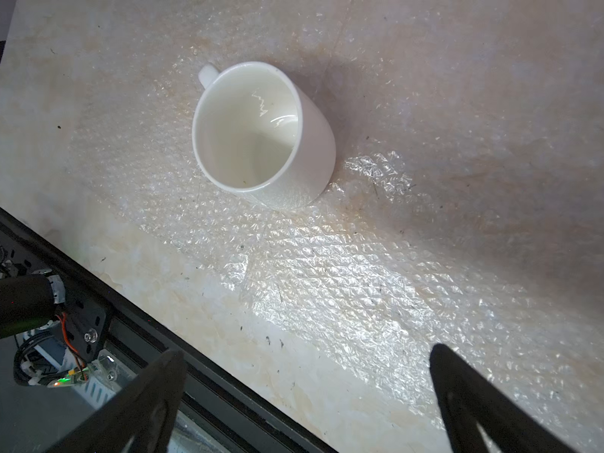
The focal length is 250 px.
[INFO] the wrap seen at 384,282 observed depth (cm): 22.1
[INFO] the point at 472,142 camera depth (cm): 20.1
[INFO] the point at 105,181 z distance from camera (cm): 32.7
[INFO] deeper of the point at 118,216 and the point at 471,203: point at 118,216
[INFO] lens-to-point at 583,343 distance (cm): 17.9
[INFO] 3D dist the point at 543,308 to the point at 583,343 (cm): 3.1
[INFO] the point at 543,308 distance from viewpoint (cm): 18.6
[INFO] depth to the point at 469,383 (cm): 7.4
